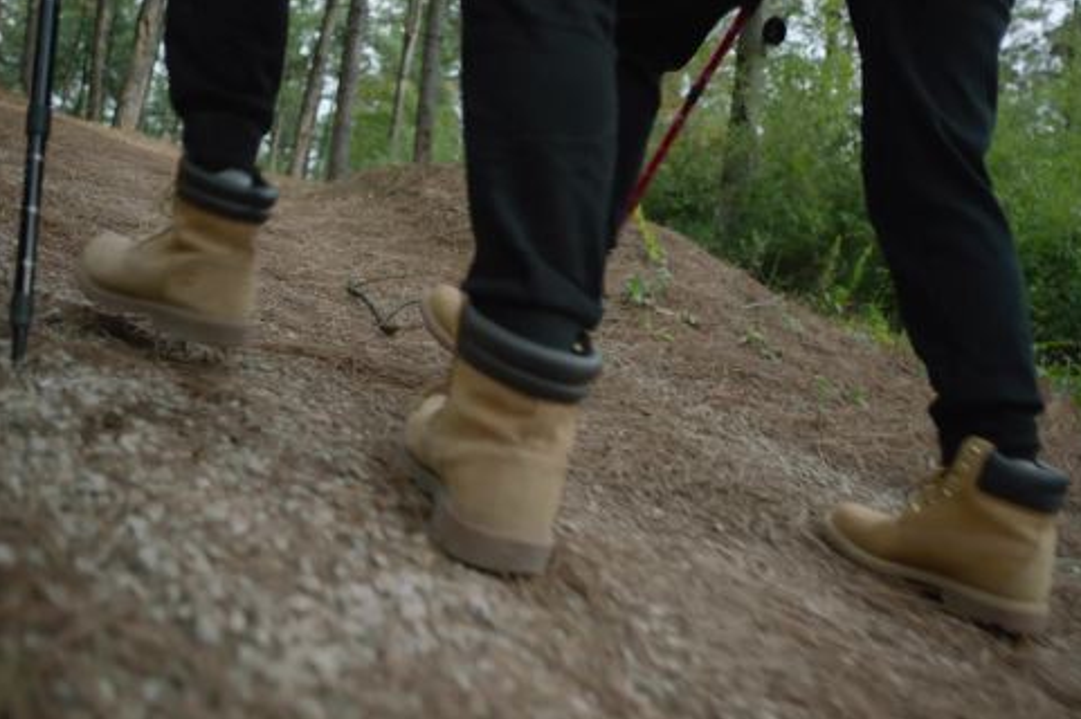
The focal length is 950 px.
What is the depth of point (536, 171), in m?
0.703
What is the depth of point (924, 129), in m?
0.901
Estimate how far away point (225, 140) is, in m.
0.875
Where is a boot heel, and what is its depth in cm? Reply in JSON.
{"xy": [484, 544], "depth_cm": 70.2}
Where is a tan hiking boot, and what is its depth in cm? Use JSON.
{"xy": [500, 446], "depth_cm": 71.8}
